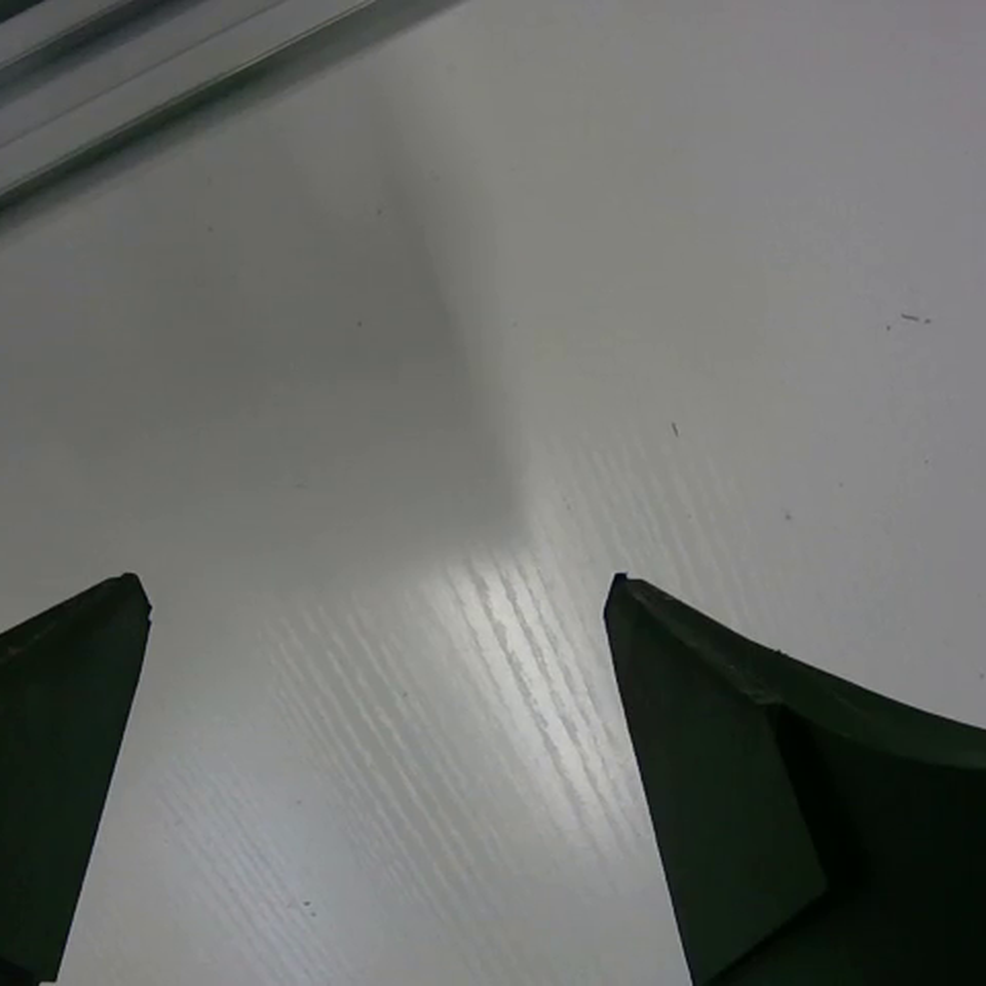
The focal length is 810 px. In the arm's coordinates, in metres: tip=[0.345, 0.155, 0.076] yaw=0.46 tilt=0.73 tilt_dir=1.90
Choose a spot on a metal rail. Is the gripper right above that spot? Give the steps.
Metal rail: at (15, 144)
Where the gripper would land: (353, 525)
Error right in the image ≈ -0.081 m
Error up in the image ≈ 0.097 m
Image right, in the arm's axes = (cos(yaw), sin(yaw)) = (cos(0.46), sin(0.46)) = (0.896, 0.444)
Image up, in the arm's axes = (-sin(yaw), cos(yaw)) = (-0.444, 0.896)
Move = error right × image right + error up × image up = -0.081 × (0.896, 0.444) + 0.097 × (-0.444, 0.896) = (-0.116, 0.051) m
Target = tip + move = (0.345, 0.155) + (-0.116, 0.051) = (0.229, 0.206) m
Length of the move = √((-0.116)² + 0.051²) = 0.127 m
Lined up (within 0.02 m)? 0.127 ≥ 0.02, so no
